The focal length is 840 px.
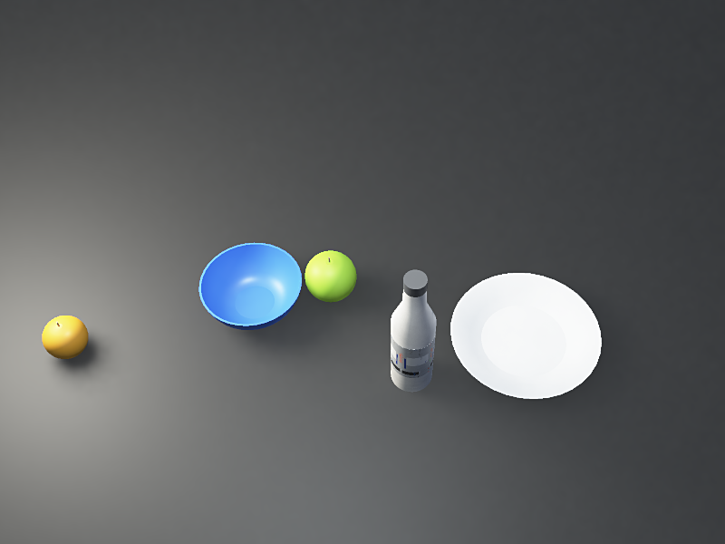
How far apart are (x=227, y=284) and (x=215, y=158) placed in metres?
0.29

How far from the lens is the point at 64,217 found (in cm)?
141.8

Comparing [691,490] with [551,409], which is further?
[551,409]

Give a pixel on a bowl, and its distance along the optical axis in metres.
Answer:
[250, 286], 1.316 metres

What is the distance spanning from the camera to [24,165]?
1.49 m

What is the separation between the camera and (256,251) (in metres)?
1.31

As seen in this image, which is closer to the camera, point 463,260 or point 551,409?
point 551,409

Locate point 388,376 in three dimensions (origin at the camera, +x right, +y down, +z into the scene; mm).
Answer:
(37, 152, 1217)

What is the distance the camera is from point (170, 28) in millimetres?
1719

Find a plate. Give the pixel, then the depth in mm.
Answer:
(526, 335), 1248 mm

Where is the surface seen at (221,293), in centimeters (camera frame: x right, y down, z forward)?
(-21.8, 3.3, 129.7)

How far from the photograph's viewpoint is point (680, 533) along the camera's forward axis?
1.07 meters

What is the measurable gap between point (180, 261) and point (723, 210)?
897 mm

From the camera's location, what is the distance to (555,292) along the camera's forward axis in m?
1.28

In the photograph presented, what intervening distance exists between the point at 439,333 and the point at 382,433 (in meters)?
0.19

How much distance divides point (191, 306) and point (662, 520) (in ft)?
2.42

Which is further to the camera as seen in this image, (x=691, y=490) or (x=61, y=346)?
(x=61, y=346)

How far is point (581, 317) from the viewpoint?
4.099ft

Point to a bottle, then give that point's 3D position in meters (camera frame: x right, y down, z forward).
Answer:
(412,335), at (0.065, 0.083, 1.087)

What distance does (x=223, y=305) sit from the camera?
4.227ft
